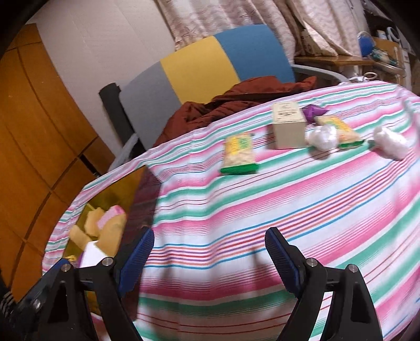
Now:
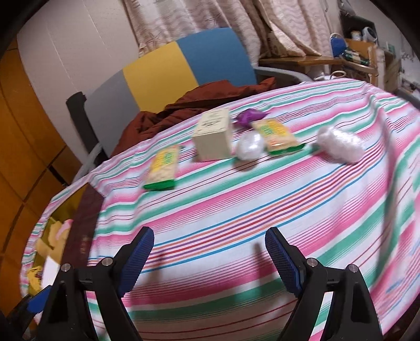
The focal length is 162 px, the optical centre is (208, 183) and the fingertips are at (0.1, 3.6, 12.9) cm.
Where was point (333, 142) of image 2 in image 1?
[387, 140]
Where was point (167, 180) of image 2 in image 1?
[249, 164]
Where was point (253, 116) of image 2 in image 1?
[317, 111]
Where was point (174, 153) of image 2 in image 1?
[248, 139]
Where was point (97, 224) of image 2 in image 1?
[157, 210]
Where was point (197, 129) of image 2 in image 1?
[276, 117]
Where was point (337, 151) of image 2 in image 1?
[390, 148]
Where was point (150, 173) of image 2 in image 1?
[228, 156]
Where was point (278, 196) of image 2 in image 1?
[353, 182]
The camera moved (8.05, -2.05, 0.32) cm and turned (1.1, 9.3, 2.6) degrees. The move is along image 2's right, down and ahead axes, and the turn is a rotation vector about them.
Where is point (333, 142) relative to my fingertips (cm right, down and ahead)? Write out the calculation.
Same point in image 1: (387, 140)
Lens distortion: too large to triangulate
Depth ≈ 15.1 cm
Right of the camera ≈ 15.5 cm
Down from the camera ≈ -5.1 cm
Offset = (right, down, depth) - fingertips = (15.5, -5.1, 15.1) - (0.1, 3.6, 12.9) = (15.4, -8.7, 2.2) cm
Between the fingers? no
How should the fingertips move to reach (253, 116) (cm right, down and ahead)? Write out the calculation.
Same point in image 1: (317, 111)
Lens distortion: too large to triangulate
Depth ≈ 26.9 cm
Right of the camera ≈ 8.2 cm
Down from the camera ≈ -12.3 cm
Offset = (right, down, depth) - fingertips = (8.2, -12.3, 26.9) - (0.1, 3.6, 12.9) = (8.1, -15.9, 14.0) cm
Between the fingers? no
